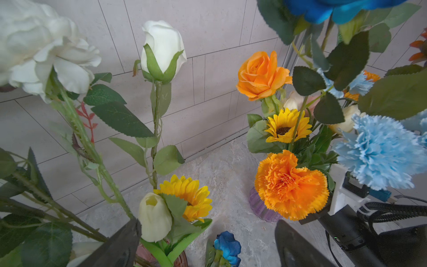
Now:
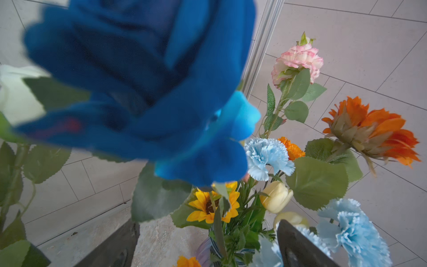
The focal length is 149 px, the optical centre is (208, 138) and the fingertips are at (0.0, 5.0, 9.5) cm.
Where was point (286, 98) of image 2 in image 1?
[362, 25]
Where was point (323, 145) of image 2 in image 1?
[407, 71]
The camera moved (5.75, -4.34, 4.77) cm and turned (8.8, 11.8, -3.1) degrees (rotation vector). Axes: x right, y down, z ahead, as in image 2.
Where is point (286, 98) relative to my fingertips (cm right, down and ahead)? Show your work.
In image 1: (362, 25)
Lens distortion: small, but non-square pixels can throw off triangulation
Depth by eye ≈ 26.1 cm
Right of the camera ≈ 13.6 cm
Down from the camera ≈ -6.6 cm
Offset = (right, down, depth) - fingertips = (13.6, -6.6, 26.1) - (0.0, 5.0, 9.5) = (13.6, -11.6, 16.6) cm
Would closing now pinch that exact spot? no
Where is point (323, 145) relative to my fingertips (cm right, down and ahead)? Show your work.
In image 1: (407, 71)
Lens distortion: small, but non-square pixels can throw off triangulation
Depth by eye ≈ 20.0 cm
Right of the camera = (x - centre x) * depth / focal length = (323 - 208) * 20.0 / 149 = 15.4 cm
Down from the camera = (y - centre y) * depth / focal length = (145 - 138) * 20.0 / 149 = 0.9 cm
Offset = (right, down, depth) - fingertips = (15.4, 0.9, 20.0) - (0.0, 5.0, 9.5) = (15.4, -4.1, 10.5) cm
Would closing now pinch that exact spot? no
